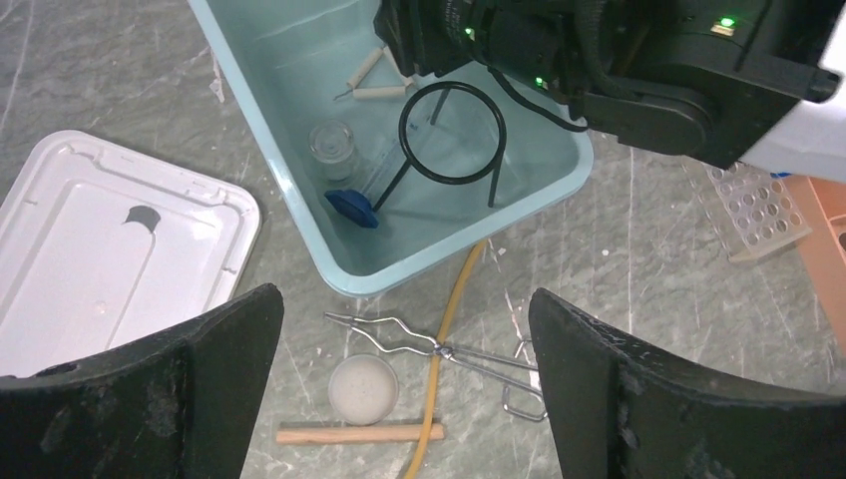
To grab the blue cap at 350,204 from the side while staying clear of the lid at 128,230, approach from its right or left side, camera's view?
Right.
Which way in the image should the blue cap at 350,204 be dragged so it ends up nearer the lid, right or left?
Left.
